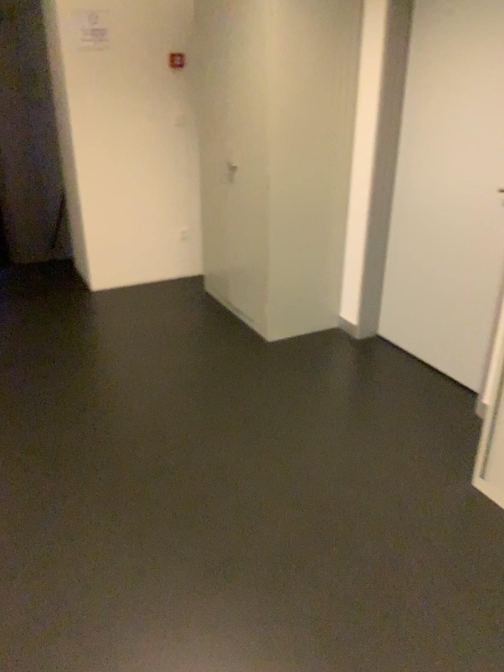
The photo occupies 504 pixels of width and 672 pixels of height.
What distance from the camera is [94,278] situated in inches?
161

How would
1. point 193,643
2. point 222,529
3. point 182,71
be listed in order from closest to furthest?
1. point 193,643
2. point 222,529
3. point 182,71

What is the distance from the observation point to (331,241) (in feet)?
10.8

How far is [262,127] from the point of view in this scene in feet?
9.72

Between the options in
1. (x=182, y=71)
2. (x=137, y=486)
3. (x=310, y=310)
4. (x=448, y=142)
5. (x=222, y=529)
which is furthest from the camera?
(x=182, y=71)

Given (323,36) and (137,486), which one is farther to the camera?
(323,36)

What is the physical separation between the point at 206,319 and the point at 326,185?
115 cm

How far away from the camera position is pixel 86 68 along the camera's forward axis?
3.57m

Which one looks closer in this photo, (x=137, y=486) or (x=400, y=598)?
(x=400, y=598)

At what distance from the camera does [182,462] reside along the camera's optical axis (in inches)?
92.2

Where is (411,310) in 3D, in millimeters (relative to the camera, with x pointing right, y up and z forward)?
(892, 140, 3214)

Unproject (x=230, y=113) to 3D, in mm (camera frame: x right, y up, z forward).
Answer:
(-128, 1311, 3375)

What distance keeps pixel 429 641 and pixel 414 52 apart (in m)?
2.55

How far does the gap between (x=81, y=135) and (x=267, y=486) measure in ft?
8.75

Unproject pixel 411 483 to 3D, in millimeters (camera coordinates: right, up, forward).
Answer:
(618, -574, 2235)

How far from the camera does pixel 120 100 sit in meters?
3.74

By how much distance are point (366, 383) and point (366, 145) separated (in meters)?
1.28

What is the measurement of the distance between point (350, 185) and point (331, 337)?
893mm

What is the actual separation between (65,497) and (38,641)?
59 centimetres

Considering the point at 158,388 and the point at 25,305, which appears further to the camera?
the point at 25,305

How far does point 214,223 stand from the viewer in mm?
3982

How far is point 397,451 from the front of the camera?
2423 mm

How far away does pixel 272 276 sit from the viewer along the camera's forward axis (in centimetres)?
324
